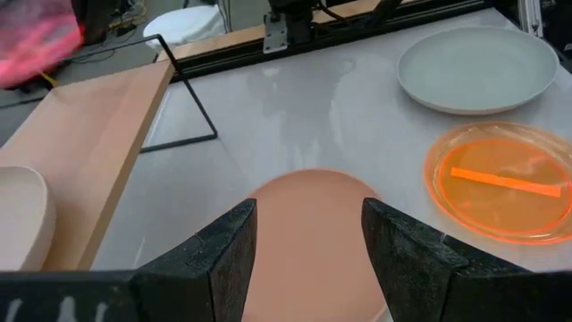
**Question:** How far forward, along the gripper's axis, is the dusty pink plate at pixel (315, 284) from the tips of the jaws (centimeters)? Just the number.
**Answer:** 14.7

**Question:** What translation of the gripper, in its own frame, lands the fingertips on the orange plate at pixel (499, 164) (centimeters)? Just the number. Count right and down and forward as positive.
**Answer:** 23.5, 5.9, 21.9

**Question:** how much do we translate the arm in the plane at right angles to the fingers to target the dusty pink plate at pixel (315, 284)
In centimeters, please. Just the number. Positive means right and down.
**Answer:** 1.8, 16.9

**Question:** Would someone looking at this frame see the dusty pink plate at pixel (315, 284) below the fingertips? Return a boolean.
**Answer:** True

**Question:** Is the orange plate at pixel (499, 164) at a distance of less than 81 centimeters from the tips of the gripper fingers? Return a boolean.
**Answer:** True

